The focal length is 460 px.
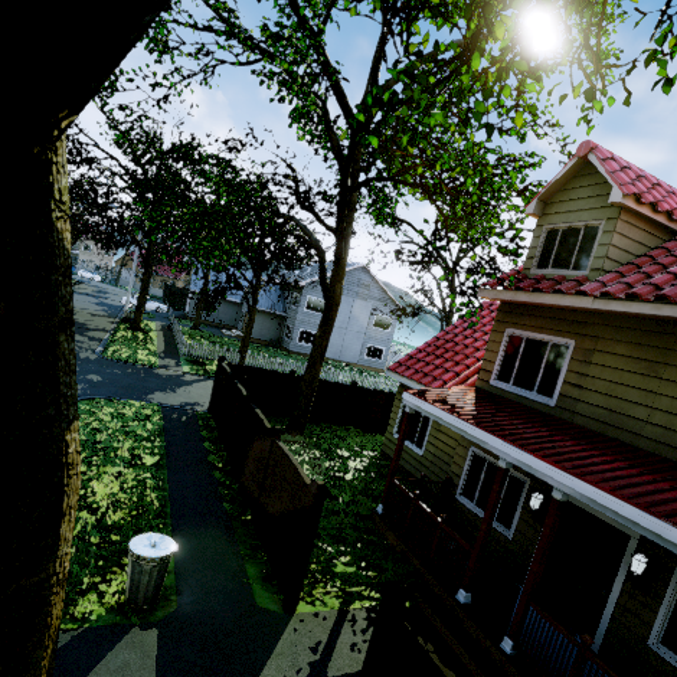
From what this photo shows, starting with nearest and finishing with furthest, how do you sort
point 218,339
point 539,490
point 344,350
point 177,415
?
point 539,490
point 177,415
point 218,339
point 344,350

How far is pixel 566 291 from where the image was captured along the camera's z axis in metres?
9.15

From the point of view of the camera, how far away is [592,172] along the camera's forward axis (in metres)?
9.89

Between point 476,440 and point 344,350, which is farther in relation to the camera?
point 344,350

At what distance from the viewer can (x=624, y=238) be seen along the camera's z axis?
9.23 metres

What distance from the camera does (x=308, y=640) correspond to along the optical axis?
22.0 ft

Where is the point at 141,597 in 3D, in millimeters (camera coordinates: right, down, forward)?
(-2893, 3809, 6476)

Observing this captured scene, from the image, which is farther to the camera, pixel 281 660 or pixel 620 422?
pixel 620 422

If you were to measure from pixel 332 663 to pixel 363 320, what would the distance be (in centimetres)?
3816

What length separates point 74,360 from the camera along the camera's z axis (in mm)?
2232

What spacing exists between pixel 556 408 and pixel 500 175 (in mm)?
5304

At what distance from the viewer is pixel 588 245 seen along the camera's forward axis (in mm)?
9610

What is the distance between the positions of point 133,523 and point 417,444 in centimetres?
905

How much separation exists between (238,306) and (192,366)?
25627 millimetres

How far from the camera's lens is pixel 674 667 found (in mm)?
6360

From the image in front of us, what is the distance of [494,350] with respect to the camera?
11289mm

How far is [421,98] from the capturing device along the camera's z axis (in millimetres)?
5069

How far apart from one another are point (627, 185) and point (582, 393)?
4.00 metres

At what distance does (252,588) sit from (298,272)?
42990 millimetres

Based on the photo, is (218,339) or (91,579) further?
(218,339)

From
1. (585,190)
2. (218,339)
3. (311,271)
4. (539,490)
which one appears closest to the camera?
(539,490)

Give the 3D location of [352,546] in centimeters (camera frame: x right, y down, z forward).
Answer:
(29, 459, 975)

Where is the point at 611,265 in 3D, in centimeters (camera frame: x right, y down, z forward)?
(537, -139, 921)
